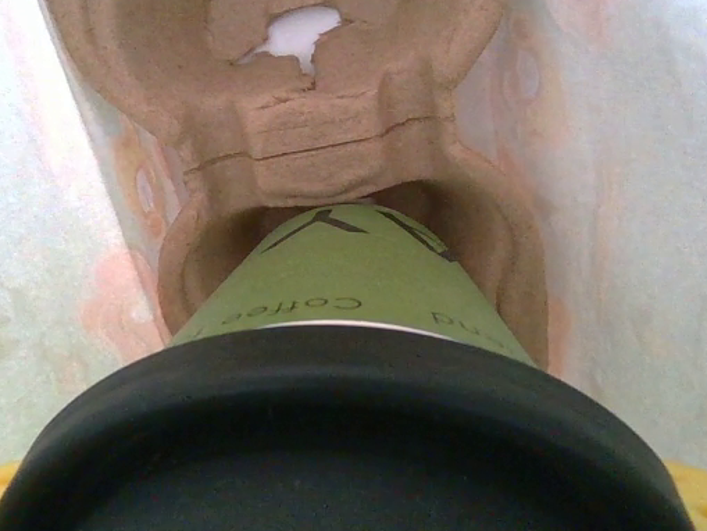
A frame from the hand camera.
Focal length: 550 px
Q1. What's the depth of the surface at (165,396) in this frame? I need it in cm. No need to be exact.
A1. 5cm

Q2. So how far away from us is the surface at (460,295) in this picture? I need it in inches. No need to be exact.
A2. 4in

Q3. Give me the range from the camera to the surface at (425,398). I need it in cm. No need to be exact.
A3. 5cm

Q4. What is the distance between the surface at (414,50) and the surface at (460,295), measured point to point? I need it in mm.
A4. 66mm

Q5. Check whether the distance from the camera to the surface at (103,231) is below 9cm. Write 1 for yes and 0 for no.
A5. 0

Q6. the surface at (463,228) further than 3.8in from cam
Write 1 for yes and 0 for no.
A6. 1

